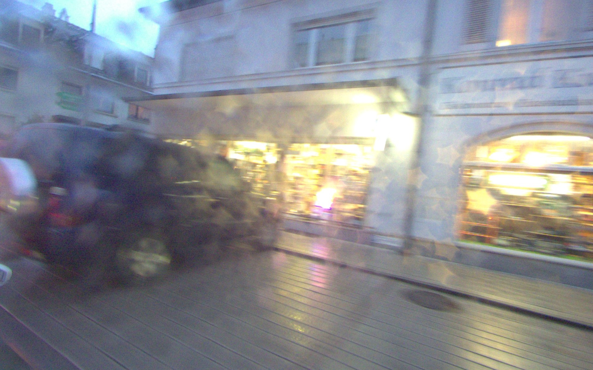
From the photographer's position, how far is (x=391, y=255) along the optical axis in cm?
721

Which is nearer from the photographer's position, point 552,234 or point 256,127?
point 552,234

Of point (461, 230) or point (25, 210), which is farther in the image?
point (461, 230)

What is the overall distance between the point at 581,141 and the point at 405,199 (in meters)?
4.32

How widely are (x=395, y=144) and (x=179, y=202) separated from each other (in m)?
5.47

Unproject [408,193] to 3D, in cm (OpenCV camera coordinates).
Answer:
(268, 0, 738)

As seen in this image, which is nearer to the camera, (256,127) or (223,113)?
(256,127)

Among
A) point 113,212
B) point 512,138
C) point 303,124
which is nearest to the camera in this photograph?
point 113,212

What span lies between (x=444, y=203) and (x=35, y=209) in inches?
282

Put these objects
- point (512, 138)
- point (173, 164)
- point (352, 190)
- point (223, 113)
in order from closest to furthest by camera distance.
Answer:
point (173, 164) < point (512, 138) < point (352, 190) < point (223, 113)

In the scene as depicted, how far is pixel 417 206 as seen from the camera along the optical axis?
7.26 meters

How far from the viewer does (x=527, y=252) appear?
6.45m

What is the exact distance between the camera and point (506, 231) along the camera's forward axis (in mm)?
7187

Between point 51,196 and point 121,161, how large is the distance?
816 mm

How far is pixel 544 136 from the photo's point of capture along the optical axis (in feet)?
20.9

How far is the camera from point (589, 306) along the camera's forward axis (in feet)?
15.4

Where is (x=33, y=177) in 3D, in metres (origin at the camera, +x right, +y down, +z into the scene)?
(-2.57, -0.14, 2.96)

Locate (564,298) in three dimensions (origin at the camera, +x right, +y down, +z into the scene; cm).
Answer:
(446, 169, 509)

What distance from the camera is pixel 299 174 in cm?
927

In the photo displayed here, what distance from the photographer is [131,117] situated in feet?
73.4

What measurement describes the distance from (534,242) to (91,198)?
8.12 metres

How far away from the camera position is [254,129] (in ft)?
31.7

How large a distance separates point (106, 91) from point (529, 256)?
24219 mm
